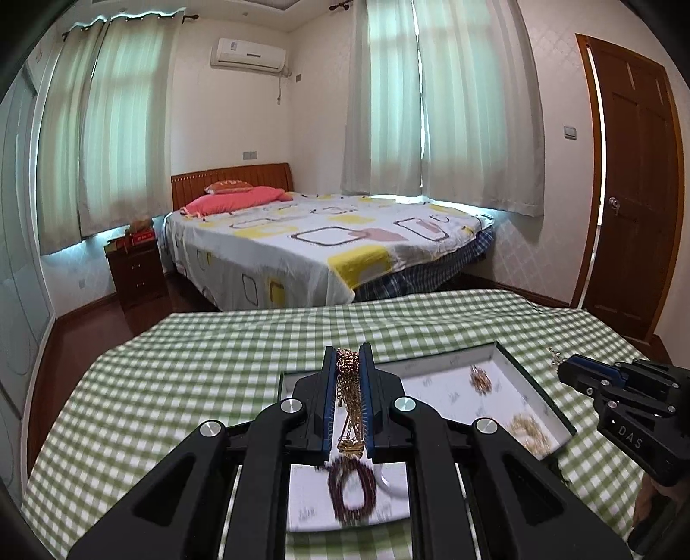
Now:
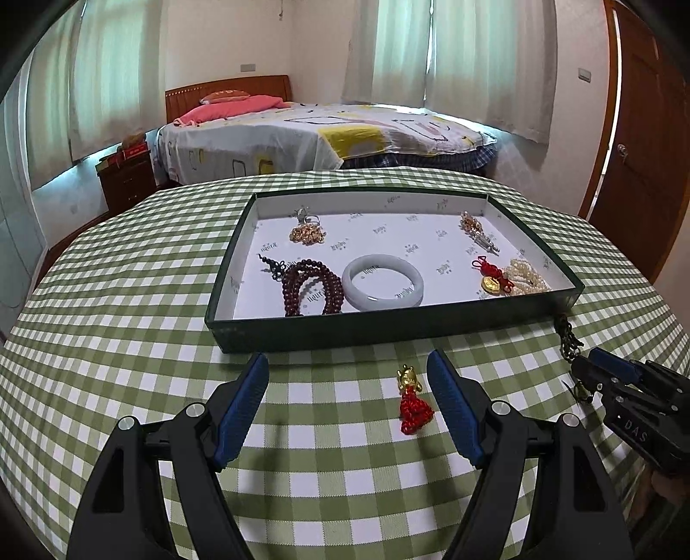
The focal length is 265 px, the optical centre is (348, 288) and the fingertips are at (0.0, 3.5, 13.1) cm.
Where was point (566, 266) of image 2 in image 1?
[561, 413]
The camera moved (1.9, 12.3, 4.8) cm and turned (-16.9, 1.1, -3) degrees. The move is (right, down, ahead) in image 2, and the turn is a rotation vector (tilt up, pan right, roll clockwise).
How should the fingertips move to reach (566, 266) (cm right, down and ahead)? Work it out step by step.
Same point in image 1: (561, 413)
Lens distortion: too large to triangulate
Depth ~ 21.4 cm
Right of the camera ~ 23.5 cm
Down from the camera ~ -2.4 cm
From the fingertips = (right, down, depth) - fingertips = (23.5, -2.4, 21.4) - (0.0, 3.5, 13.1) = (23.5, -5.9, 8.3) cm
Between the fingers? no
